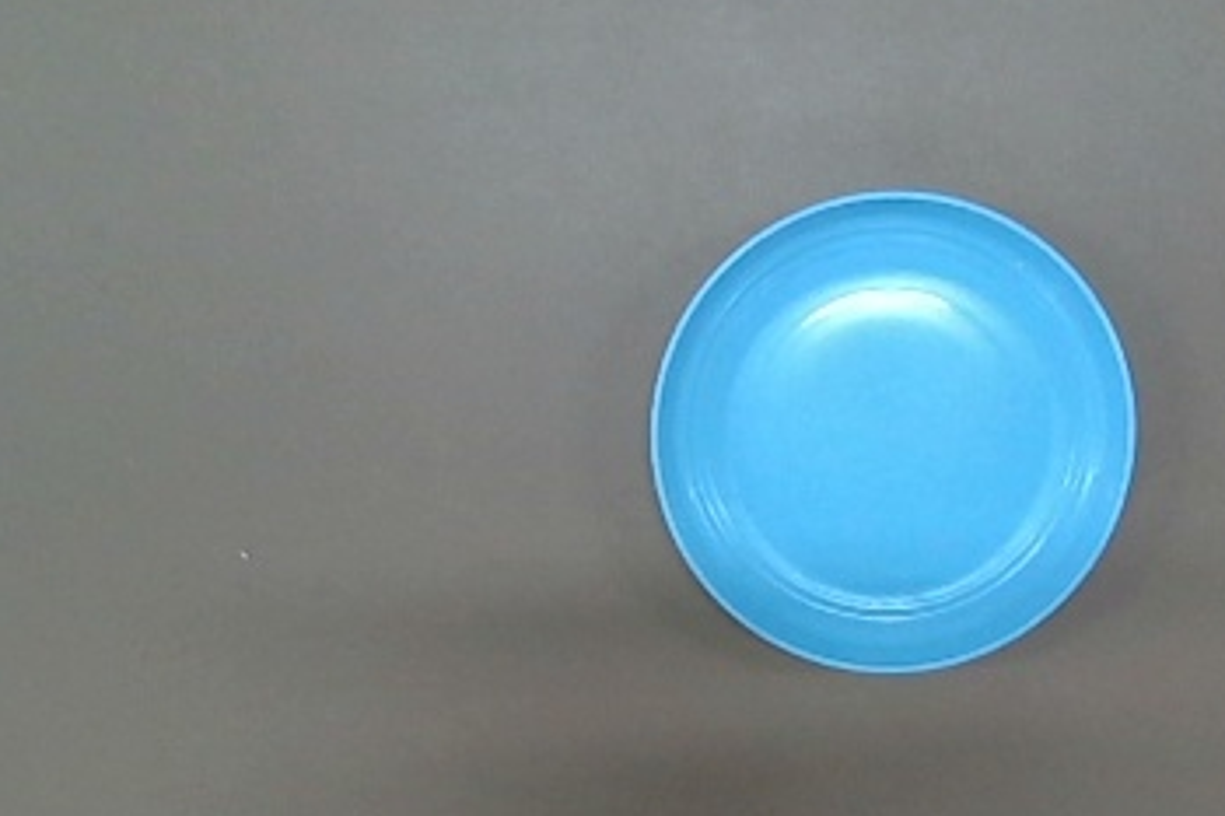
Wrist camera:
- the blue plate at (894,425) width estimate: 196 mm
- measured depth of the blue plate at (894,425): 570 mm
